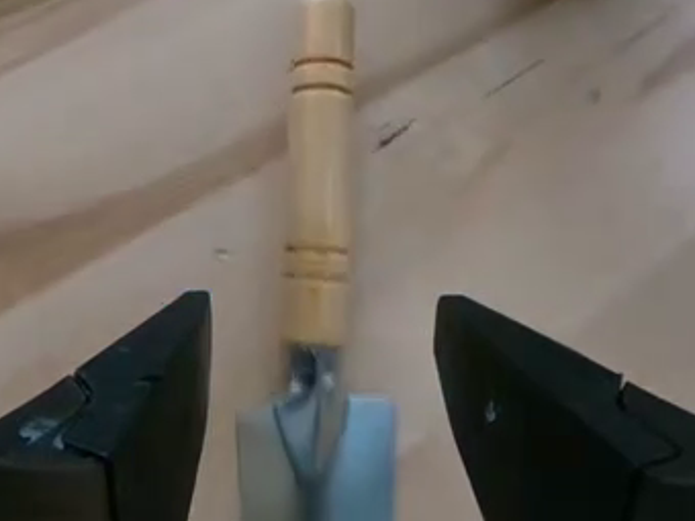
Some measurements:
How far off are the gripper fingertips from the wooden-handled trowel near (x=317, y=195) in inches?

Around 3.4 inches, I'd say.

